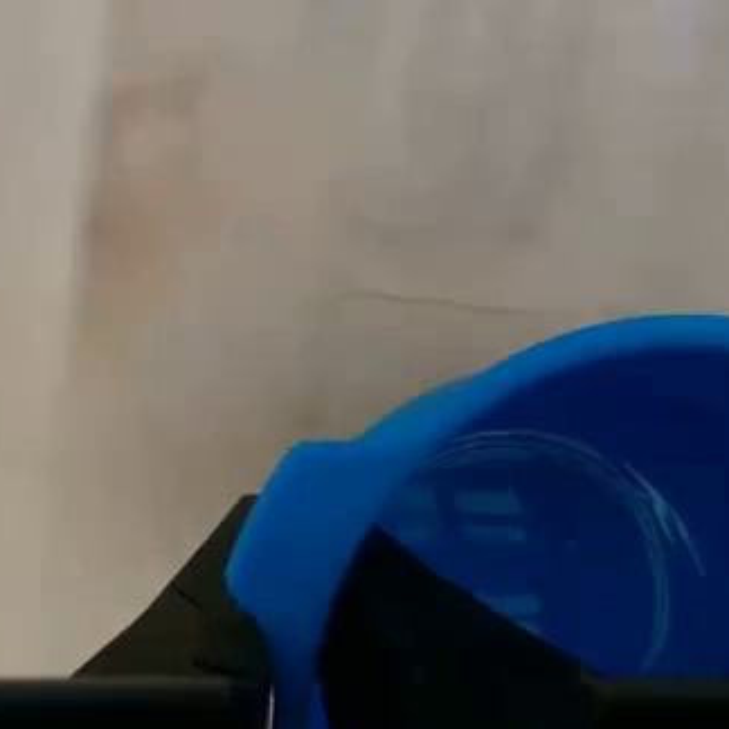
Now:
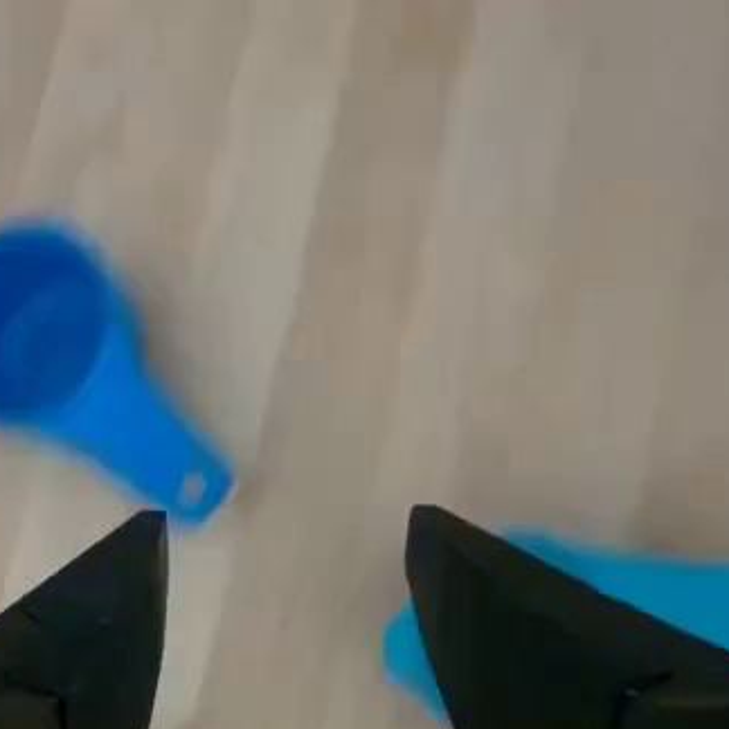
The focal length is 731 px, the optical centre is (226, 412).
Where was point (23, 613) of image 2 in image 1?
on the gripper
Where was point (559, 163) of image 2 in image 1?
out of view
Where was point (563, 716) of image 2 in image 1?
on the gripper
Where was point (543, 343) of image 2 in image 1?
out of view
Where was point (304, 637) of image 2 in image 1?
out of view
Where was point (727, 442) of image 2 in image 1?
out of view
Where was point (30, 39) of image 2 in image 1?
out of view
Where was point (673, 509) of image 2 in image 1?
out of view
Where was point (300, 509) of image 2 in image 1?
out of view
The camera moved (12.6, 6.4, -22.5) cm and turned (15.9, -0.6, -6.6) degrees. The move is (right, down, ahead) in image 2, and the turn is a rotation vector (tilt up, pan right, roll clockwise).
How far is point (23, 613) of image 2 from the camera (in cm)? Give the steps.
Same point in image 1: it moves with the camera, so can't triangulate
Depth by eye: about 7.1 cm
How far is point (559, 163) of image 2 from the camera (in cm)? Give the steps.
Same point in image 1: out of view, so can't triangulate
Depth by eye: about 28.0 cm
